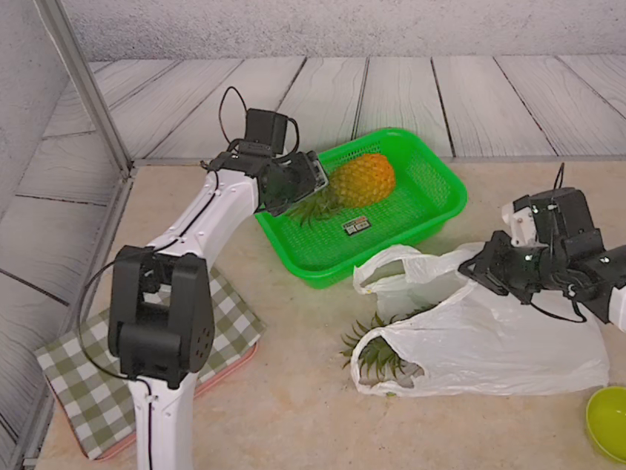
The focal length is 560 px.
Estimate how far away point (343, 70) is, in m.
1.110
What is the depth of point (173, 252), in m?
0.581
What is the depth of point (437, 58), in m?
1.088
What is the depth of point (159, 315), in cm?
55.8
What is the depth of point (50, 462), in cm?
83.9
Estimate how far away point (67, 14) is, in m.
1.000
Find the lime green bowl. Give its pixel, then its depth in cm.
(625, 426), 85.4 cm
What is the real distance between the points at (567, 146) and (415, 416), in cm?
70.9
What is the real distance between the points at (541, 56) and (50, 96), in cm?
91.8
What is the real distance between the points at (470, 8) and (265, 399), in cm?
75.8
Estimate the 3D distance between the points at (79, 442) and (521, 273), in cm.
69.3
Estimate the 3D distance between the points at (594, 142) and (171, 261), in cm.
99.6
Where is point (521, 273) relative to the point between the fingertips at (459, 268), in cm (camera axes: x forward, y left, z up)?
-11.8, -5.9, 0.7
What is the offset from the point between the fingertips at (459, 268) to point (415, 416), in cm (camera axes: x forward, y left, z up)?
3.4, 6.2, -23.7
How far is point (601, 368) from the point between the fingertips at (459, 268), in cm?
27.6
